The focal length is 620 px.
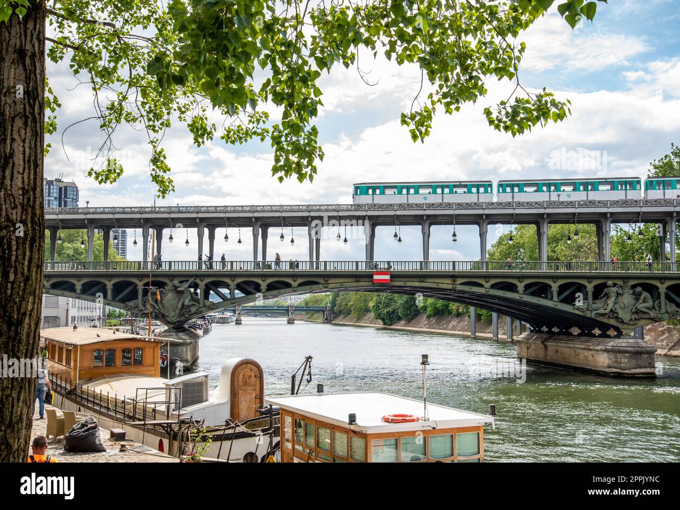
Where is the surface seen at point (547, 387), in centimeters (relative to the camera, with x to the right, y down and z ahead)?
(1469, 936, 4388)

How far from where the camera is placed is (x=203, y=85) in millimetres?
5602

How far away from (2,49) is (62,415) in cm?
1794

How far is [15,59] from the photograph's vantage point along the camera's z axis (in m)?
5.36

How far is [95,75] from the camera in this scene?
1063 centimetres

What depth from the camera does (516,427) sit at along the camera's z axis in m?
29.4

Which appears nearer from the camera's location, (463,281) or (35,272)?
(35,272)

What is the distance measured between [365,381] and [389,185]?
23.5 m

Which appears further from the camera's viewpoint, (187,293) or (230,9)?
(187,293)

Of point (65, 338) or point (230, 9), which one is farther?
point (65, 338)

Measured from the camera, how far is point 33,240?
5.40 m

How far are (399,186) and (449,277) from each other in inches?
573

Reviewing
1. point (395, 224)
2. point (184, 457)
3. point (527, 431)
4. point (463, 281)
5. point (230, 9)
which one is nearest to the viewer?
point (230, 9)

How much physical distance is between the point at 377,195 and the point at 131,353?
36.9 metres

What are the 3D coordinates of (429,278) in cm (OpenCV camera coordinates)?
(740, 198, 5106)

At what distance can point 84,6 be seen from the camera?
10.1 m

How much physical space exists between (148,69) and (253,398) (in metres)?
19.0

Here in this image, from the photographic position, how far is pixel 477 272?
50.5 metres

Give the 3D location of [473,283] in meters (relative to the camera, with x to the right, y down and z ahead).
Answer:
(12.59, 2.71, 58.47)

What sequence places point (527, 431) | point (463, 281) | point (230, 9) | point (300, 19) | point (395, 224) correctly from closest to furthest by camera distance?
point (230, 9) < point (300, 19) < point (527, 431) < point (463, 281) < point (395, 224)

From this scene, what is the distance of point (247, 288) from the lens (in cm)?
5653

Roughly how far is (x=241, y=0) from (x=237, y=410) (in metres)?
19.6

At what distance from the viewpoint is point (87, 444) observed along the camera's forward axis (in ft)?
50.3
